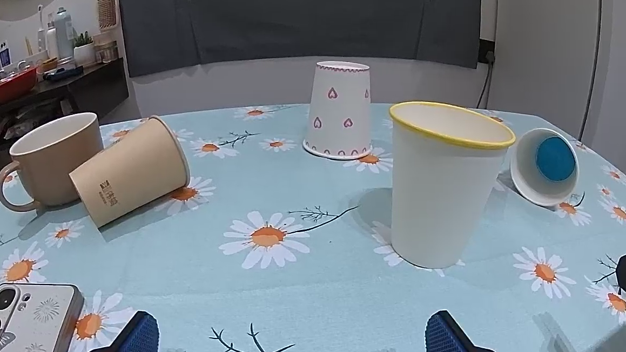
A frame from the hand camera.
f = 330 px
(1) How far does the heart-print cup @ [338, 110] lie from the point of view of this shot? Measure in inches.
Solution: 11.9
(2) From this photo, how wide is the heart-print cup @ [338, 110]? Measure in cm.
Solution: 6.1
